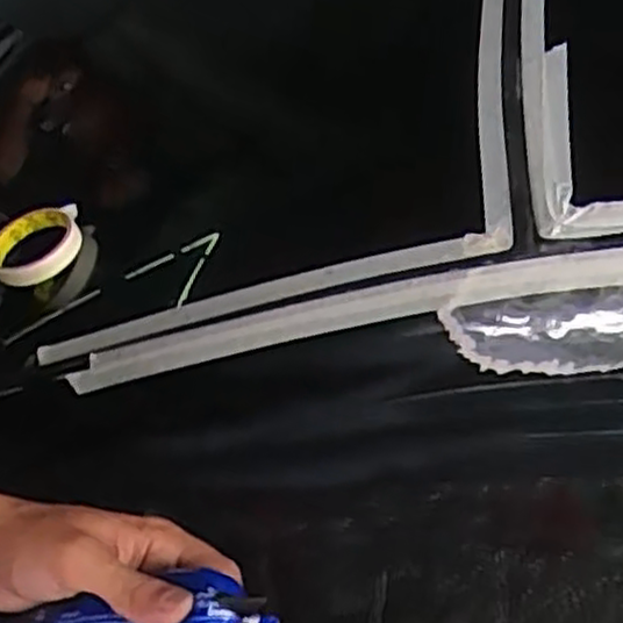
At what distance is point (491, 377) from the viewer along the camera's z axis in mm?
567

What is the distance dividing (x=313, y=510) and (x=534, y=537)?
0.556 feet

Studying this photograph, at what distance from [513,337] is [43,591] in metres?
0.321

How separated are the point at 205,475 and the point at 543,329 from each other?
307mm

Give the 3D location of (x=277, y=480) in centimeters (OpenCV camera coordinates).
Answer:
(-2.7, 13.4, 67.8)

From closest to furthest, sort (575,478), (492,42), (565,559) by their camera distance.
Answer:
(575,478) → (565,559) → (492,42)

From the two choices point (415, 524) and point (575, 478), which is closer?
point (575, 478)

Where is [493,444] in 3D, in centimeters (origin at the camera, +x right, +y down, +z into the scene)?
(12.4, 9.1, 58.3)

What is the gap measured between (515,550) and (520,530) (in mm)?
22

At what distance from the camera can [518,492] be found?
0.607 metres

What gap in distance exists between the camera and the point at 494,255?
572mm

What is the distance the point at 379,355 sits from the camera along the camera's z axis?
0.605 metres

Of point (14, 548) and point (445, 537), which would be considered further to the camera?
point (445, 537)

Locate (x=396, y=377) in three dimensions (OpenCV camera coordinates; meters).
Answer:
(0.060, 0.046, 0.602)

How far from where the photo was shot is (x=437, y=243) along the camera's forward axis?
1.984 feet

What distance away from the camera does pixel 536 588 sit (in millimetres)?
659

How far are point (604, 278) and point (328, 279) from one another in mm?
196

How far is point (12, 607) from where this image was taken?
0.459 meters

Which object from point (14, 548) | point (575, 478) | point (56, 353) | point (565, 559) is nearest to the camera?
point (14, 548)

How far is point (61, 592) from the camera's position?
423mm

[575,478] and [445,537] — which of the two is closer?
[575,478]

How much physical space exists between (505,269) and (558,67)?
0.691 feet

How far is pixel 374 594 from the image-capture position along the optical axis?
2.339 ft
